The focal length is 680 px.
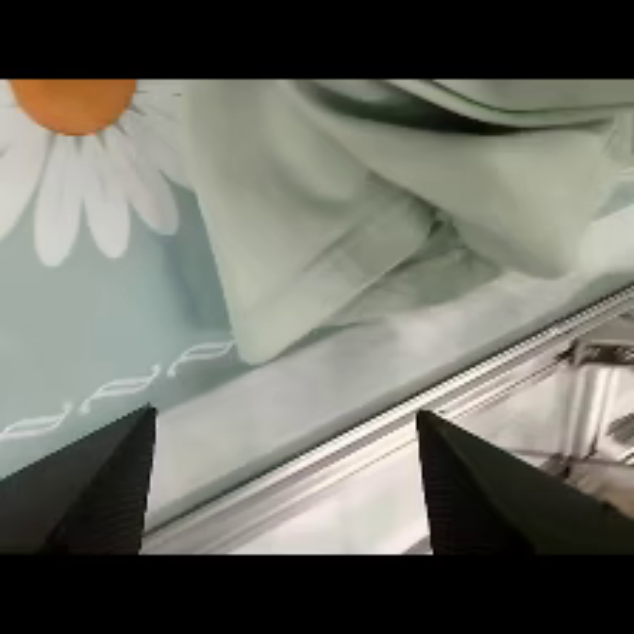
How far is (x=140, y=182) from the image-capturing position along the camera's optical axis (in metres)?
0.233

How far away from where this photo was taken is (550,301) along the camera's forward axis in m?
0.375

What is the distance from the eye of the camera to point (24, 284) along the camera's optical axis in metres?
0.227

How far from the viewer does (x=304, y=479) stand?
0.332 metres

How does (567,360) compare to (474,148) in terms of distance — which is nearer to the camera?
(474,148)

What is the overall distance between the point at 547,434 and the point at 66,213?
0.328m

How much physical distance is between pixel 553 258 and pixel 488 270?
86 mm

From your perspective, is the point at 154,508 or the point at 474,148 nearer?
the point at 474,148

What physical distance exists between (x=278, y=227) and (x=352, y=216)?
0.110ft

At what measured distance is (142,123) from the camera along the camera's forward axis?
0.225m

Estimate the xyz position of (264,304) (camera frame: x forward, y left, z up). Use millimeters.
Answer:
(270, 12, 9)

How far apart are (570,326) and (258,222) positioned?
0.218 m

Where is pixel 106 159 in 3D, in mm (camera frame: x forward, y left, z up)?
(224, 62, 56)

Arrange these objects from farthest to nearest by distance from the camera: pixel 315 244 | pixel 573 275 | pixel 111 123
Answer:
pixel 573 275 → pixel 315 244 → pixel 111 123

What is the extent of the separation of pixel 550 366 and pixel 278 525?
0.184m

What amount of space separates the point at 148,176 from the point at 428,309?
15.6 cm

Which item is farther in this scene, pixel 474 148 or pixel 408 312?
pixel 408 312

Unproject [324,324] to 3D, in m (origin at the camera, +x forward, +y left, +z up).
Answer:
(0.295, -0.012, 0.002)

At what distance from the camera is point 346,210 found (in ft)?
0.907

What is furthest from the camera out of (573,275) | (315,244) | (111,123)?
(573,275)

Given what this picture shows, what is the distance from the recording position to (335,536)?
14.33 inches

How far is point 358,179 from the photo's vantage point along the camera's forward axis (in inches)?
10.80

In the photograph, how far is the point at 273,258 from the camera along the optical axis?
0.266 meters
